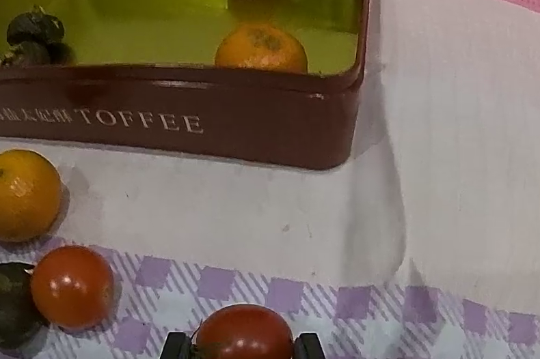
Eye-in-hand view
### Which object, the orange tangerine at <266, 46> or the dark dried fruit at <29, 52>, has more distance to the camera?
the dark dried fruit

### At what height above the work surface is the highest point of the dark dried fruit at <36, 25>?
33mm

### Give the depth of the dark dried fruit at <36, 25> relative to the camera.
208mm

